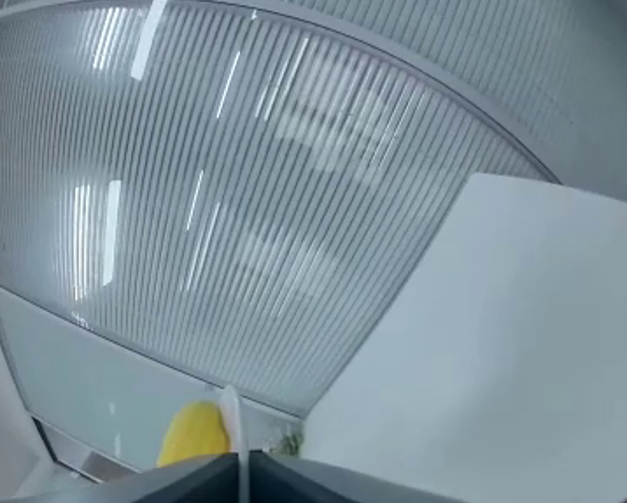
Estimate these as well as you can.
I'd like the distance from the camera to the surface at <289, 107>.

64.4 cm or so.

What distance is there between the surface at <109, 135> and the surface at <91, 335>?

It comes to 76.6 cm.

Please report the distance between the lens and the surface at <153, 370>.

The depth is 83.7 cm.

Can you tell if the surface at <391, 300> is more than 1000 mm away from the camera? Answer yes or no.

no

